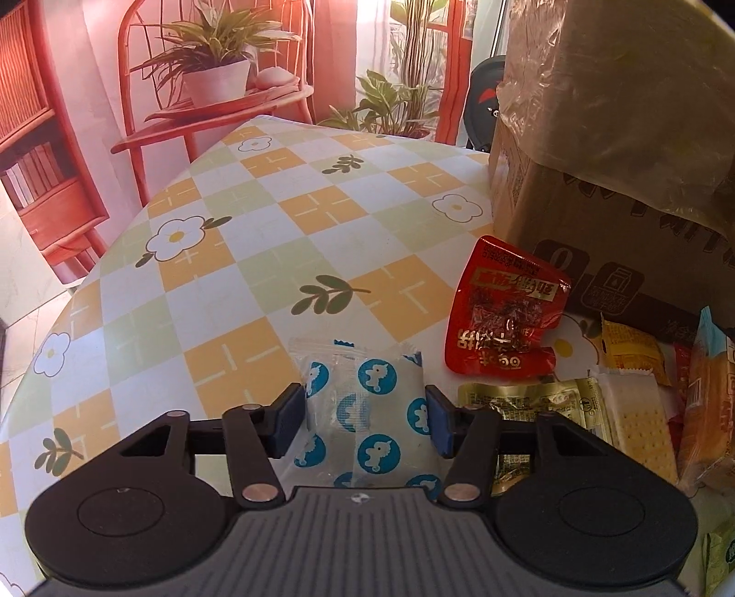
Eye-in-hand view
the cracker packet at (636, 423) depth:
0.13m
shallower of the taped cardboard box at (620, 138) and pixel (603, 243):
the taped cardboard box at (620, 138)
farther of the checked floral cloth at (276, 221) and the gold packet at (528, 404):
the checked floral cloth
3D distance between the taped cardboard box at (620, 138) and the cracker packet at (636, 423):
0.15m
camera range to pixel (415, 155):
0.34m
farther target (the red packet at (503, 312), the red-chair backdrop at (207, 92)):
the red-chair backdrop
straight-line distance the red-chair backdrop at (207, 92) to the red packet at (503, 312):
0.69m
